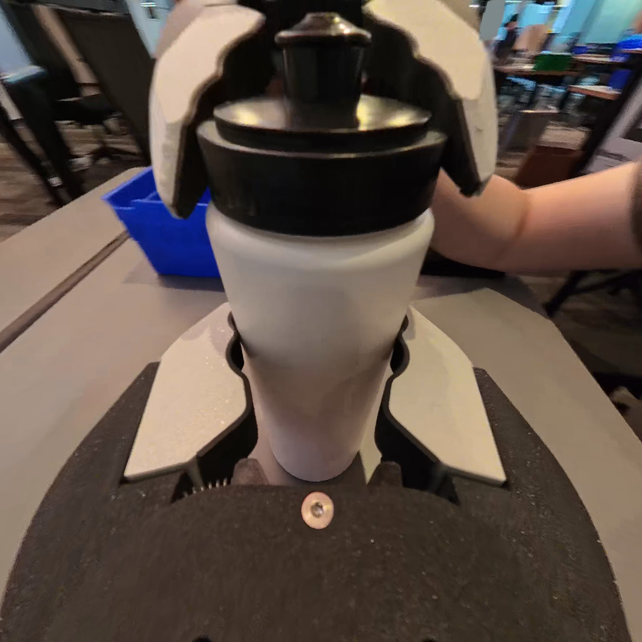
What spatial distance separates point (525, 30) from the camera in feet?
10.244

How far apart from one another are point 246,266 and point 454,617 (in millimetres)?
75

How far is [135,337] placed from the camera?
0.281m

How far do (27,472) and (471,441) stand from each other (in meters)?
0.288

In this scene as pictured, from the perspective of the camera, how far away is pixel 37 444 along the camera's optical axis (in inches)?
8.07

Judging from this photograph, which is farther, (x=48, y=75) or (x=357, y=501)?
(x=48, y=75)

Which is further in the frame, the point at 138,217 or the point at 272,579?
the point at 138,217

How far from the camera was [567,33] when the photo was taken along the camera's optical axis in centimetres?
418.1

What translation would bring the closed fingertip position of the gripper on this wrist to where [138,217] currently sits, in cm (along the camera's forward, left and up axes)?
(14.6, 19.6, 10.3)

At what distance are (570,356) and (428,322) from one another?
27.4 cm

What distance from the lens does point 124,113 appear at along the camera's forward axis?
3.092 ft

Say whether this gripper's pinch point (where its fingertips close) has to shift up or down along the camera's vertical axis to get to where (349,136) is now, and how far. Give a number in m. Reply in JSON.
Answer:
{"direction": "up", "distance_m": 0.028}

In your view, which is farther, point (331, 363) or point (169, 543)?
point (331, 363)

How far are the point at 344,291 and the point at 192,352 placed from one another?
5.8 cm

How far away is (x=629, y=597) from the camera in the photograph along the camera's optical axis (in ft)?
0.510

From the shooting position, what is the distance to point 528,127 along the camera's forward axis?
324.6 centimetres

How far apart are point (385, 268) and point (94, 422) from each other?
10.53 inches

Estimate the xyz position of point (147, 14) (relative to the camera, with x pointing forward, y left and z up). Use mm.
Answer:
(4581, 2943, 5206)

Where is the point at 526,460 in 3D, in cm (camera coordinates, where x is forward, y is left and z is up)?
(6.2, -4.8, -3.2)

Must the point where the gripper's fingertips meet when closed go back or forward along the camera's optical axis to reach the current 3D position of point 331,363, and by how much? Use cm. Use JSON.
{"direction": "back", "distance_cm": 5.3}

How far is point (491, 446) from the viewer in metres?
0.065

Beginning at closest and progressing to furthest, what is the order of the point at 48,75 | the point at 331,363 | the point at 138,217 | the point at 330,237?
the point at 330,237
the point at 331,363
the point at 138,217
the point at 48,75

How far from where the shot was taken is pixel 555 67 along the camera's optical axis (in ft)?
9.950

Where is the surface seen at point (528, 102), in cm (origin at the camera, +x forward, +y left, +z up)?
(339.8, -262.1, 275.2)

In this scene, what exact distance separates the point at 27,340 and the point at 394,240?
0.382m

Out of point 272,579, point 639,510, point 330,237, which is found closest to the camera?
point 272,579

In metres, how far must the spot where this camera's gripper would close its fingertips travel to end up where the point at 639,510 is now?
0.263
